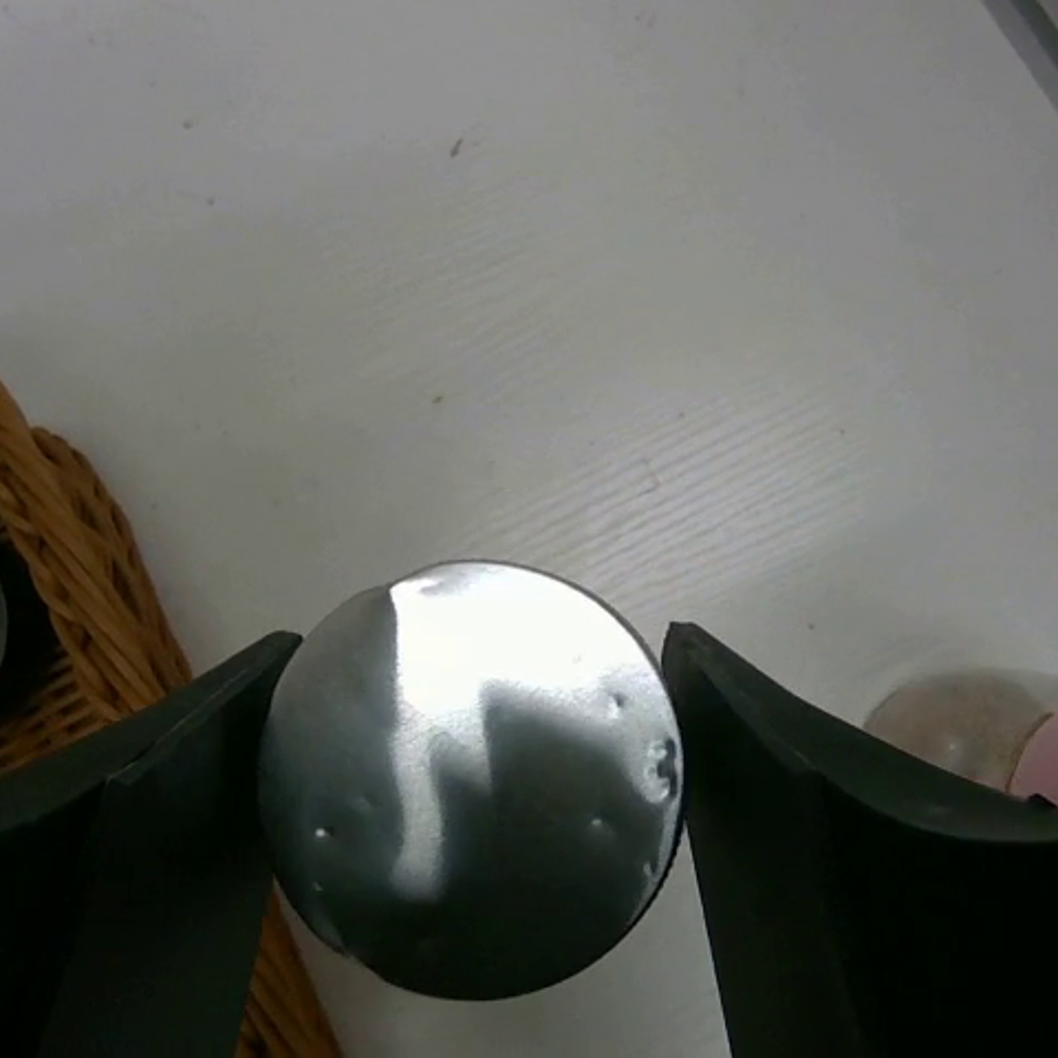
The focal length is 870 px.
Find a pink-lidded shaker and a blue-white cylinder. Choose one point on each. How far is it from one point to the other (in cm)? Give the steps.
Pink-lidded shaker: pixel (1050, 739), depth ≈ 17.4 cm
Blue-white cylinder: pixel (470, 772), depth ≈ 11.4 cm
Offset in the image plane ≈ 11.5 cm
Depth offset = 17.4 − 11.4 = 6.0 cm
Distance = √(offset in the image plane² + depth offset²) = √(11.5² + 6.0²) = 13.0 cm
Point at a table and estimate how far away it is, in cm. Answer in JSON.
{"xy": [576, 265], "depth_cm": 28.8}
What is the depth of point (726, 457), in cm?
27.4
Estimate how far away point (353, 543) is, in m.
0.273
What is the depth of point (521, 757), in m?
0.114
